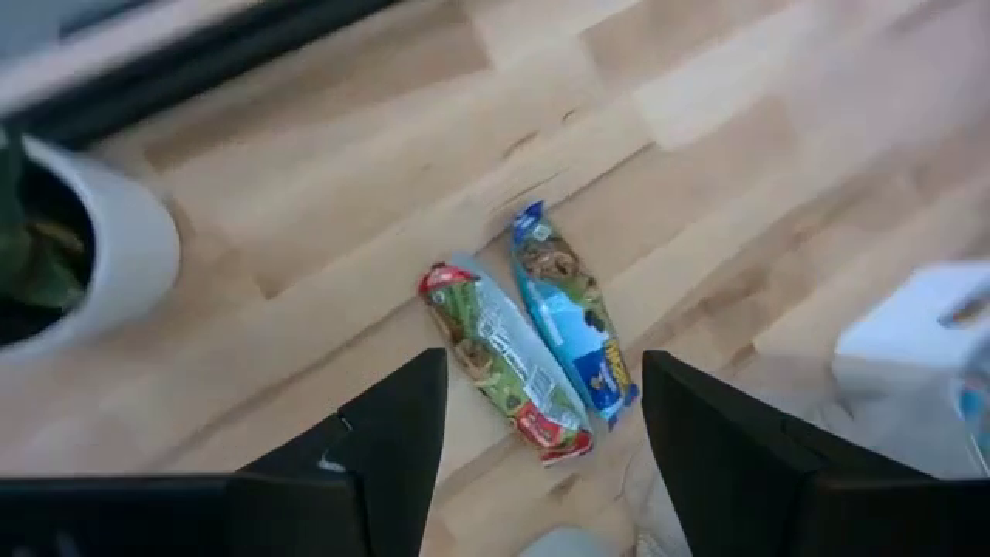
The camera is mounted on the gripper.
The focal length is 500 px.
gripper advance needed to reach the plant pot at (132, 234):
8 cm.
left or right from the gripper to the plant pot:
Left.
